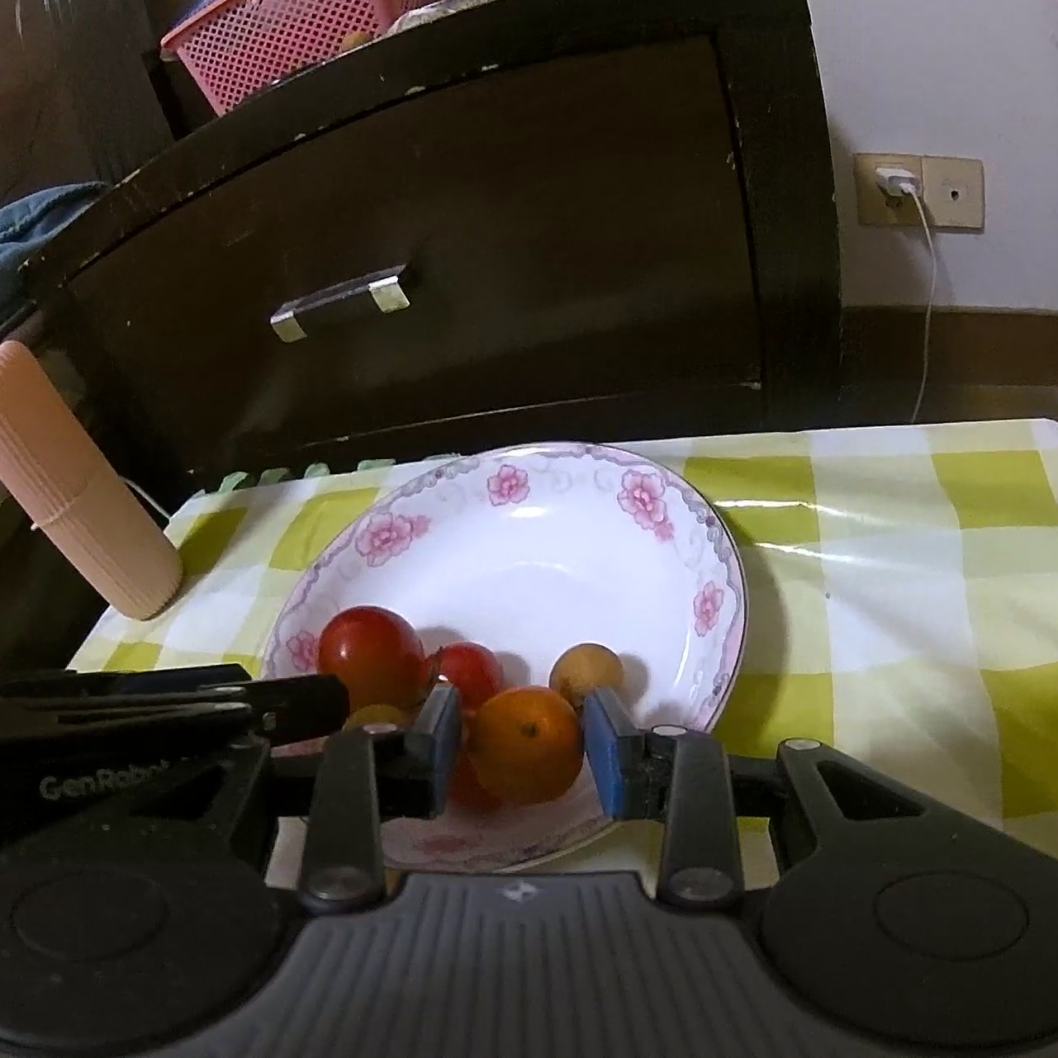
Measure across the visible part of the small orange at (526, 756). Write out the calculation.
Real size ≈ 2.8 cm
Edges: (516, 687), (533, 803)
Size in pixels = √((533 − 516)² + (803 − 687)²) = 117 px
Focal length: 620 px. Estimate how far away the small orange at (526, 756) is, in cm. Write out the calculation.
Depth = focal length × real size ÷ size in pixels = 620 × 2.8 ÷ 117 = 14.8 cm
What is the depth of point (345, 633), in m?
0.212
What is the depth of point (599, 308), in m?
0.315
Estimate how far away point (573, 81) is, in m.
0.221
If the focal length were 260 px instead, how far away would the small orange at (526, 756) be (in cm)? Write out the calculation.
Depth = focal length × real size ÷ size in pixels = 260 × 2.8 ÷ 117 = 6.2 cm
